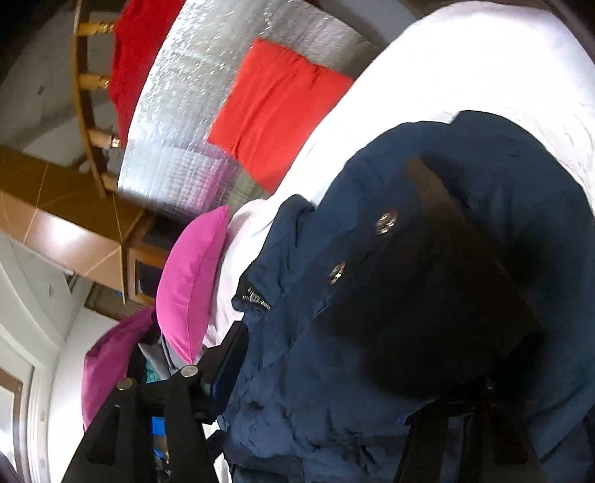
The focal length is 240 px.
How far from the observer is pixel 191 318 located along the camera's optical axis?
506mm

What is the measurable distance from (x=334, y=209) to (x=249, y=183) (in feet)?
2.582

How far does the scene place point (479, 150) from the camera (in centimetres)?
8.5

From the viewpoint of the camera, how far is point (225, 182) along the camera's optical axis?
91.0 centimetres

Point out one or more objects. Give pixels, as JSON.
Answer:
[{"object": "jacket", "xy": [471, 208]}]

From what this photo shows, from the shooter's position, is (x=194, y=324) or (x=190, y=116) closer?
(x=194, y=324)

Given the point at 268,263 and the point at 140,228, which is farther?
the point at 140,228

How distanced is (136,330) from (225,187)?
0.711 m

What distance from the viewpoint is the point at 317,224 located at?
0.756ft

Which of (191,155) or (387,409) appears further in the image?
(191,155)

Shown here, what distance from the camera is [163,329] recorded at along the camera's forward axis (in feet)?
1.741

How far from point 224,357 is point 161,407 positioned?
33mm

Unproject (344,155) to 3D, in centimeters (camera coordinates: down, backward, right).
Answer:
(-12.5, -31.7, 6.6)

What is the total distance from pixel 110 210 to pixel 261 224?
867 mm

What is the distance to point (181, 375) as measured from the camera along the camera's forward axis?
67mm

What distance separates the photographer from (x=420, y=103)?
0.666 feet

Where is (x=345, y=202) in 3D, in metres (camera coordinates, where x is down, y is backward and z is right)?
(-0.034, -0.197, 0.041)

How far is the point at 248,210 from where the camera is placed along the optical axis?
1.982 feet
